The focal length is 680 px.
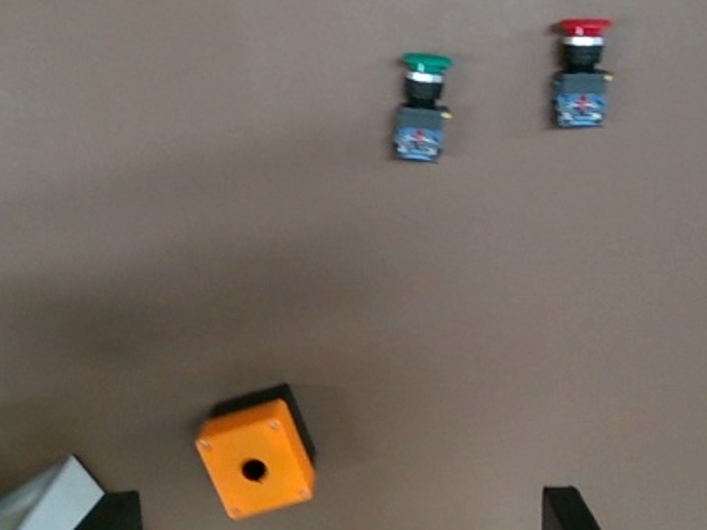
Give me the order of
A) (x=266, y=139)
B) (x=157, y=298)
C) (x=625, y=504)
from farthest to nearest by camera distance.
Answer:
1. (x=625, y=504)
2. (x=157, y=298)
3. (x=266, y=139)

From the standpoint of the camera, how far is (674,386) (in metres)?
0.590

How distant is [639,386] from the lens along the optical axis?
592 millimetres

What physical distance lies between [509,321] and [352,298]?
0.136 metres

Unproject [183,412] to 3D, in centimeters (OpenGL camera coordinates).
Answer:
(-15.1, -13.2, -61.9)

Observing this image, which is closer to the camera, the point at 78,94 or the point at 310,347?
the point at 78,94

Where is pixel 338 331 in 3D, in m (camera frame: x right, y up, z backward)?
(-0.012, -0.057, -0.590)

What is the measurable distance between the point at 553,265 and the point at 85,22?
0.418m

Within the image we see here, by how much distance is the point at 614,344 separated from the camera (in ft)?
1.906

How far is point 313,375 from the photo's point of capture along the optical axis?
23.76 inches

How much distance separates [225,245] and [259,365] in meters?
0.111

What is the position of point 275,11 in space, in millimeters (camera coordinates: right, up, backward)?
(-59, 192, -515)

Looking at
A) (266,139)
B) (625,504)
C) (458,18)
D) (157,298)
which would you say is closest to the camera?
(458,18)

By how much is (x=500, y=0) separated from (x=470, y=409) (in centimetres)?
34.4

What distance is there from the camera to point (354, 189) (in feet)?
1.813

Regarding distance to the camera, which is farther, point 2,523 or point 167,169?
point 2,523

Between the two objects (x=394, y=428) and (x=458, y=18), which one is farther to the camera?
(x=394, y=428)

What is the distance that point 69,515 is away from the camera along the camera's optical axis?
579 mm

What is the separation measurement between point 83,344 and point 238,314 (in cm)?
13.9

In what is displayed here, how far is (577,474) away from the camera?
0.620 meters

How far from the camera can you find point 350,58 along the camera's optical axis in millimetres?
523

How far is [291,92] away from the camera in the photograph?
0.533 metres

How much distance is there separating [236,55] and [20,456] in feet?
1.364
